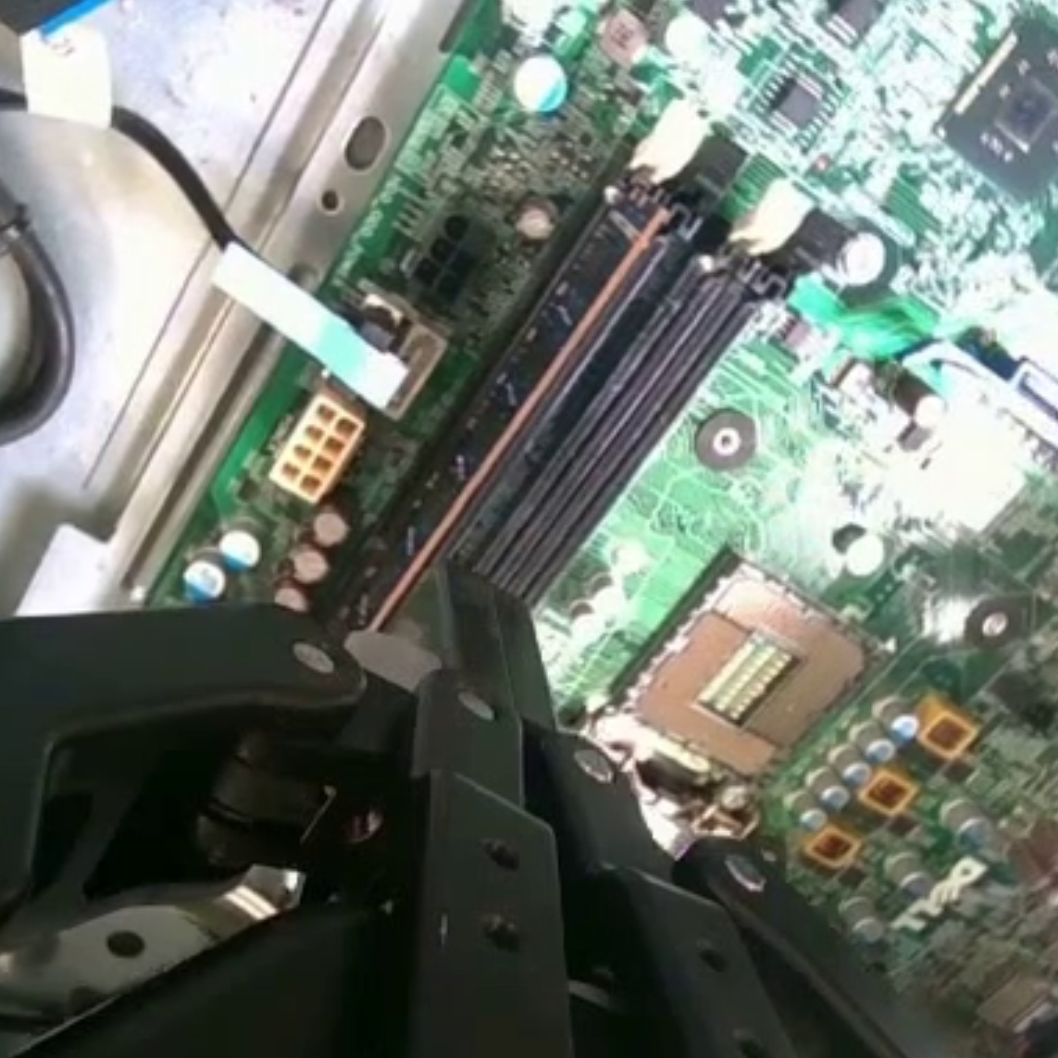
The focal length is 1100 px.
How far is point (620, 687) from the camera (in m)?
0.237
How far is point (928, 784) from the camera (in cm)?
25.3
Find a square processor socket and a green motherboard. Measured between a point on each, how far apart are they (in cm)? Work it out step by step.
Square processor socket: pixel (759, 662), depth ≈ 23.3 cm
Green motherboard: pixel (909, 603), depth ≈ 22.9 cm
Offset across the image ≈ 3.2 cm
Depth offset = 23.3 - 22.9 = 0.4 cm
Distance = √(offset across the image² + depth offset²) = √(3.2² + 0.4²) = 3.2 cm
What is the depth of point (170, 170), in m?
0.185
